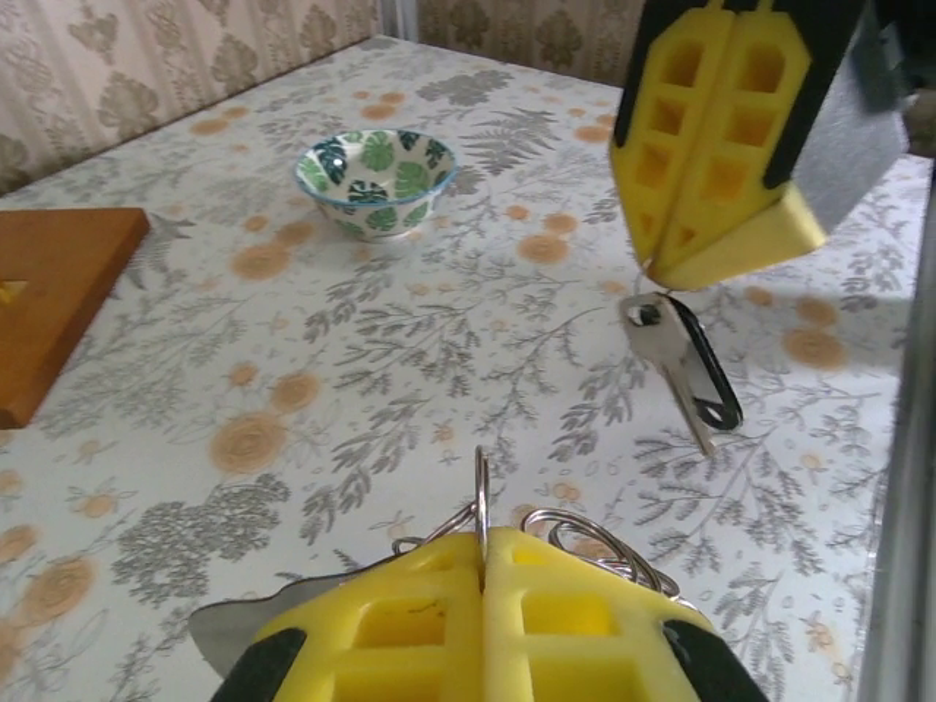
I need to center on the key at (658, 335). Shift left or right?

right

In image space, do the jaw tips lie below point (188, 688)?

no

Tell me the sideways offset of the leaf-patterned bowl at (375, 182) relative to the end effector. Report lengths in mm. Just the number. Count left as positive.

88

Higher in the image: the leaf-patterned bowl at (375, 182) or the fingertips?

the leaf-patterned bowl at (375, 182)

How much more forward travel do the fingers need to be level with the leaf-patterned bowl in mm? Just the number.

434

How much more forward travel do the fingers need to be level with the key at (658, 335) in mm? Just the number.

76

